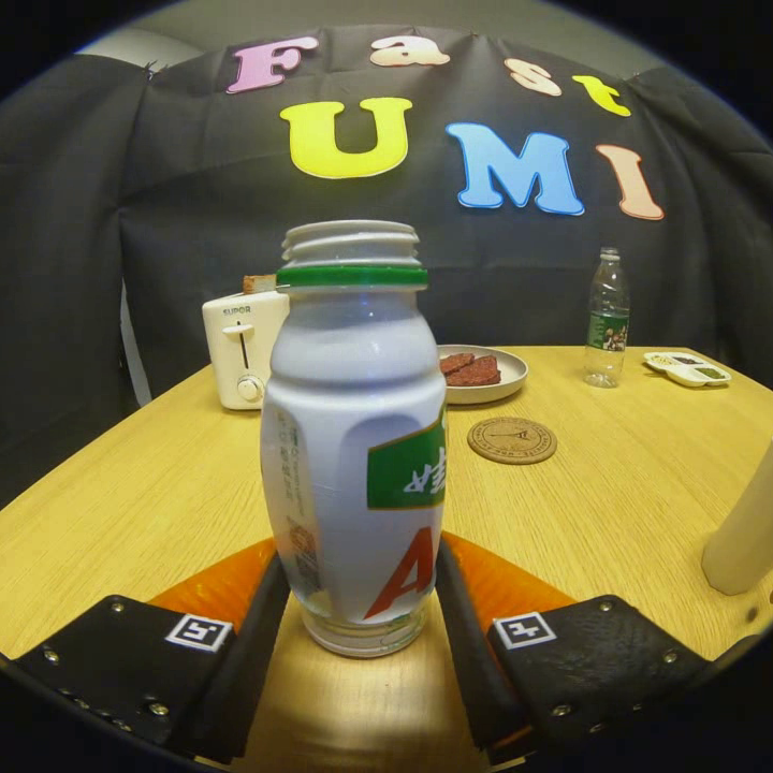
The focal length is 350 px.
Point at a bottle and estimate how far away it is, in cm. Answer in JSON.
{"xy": [351, 443], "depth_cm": 8.3}
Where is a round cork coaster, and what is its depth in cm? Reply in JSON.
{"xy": [509, 438], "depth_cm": 34.6}
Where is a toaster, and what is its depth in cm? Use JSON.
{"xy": [246, 315], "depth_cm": 37.2}
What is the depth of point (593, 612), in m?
0.063
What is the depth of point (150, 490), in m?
0.280
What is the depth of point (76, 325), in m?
0.560
